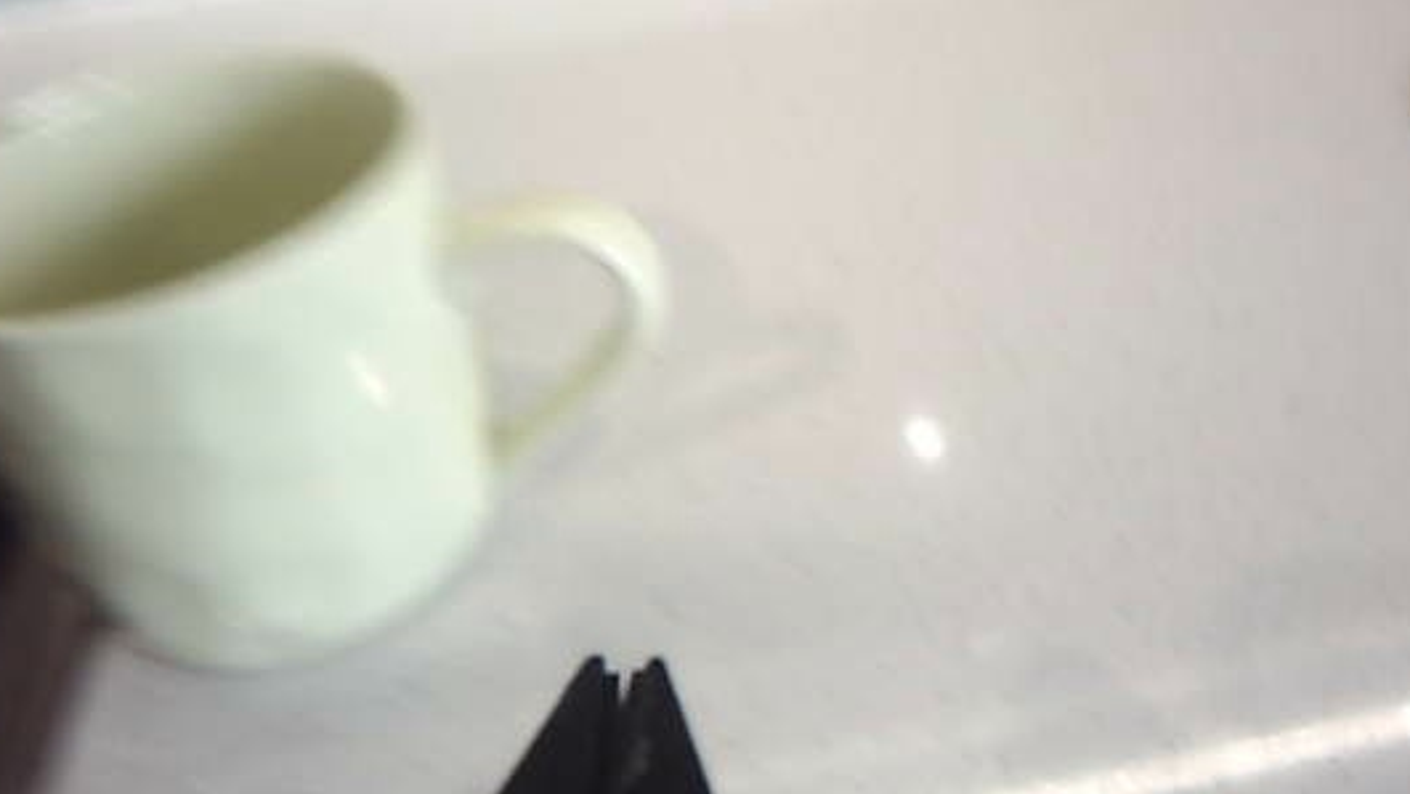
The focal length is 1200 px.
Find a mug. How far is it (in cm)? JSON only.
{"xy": [181, 351], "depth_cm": 18.7}
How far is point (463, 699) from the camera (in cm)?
21.6
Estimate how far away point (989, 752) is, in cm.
19.9
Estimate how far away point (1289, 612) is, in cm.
21.6
